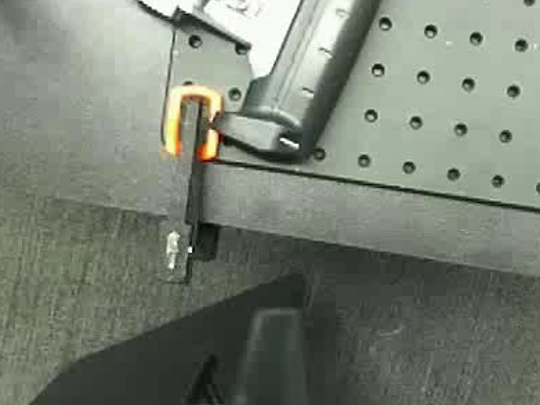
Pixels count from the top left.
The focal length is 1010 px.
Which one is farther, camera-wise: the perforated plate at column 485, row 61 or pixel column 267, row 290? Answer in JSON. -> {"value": "pixel column 267, row 290"}
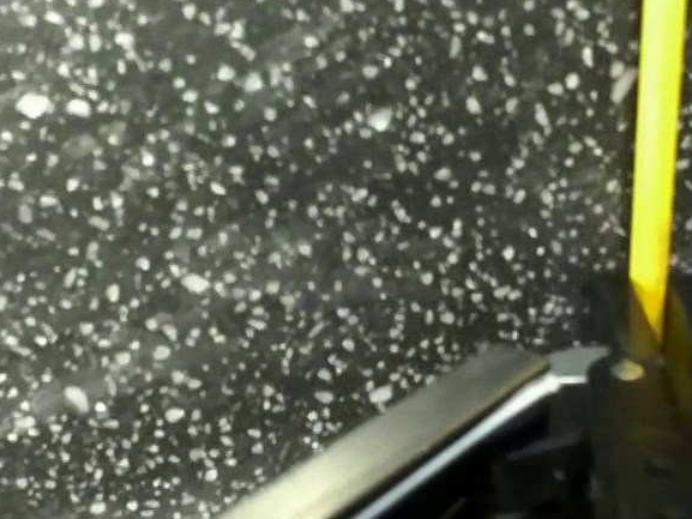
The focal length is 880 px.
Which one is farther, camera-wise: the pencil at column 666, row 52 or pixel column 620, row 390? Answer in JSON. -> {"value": "pencil at column 666, row 52"}
